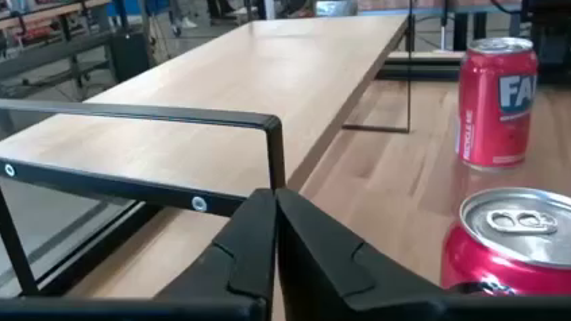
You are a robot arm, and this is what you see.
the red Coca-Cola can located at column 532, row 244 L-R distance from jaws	right 3.9 inches
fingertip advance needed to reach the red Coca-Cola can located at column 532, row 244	1.5 inches
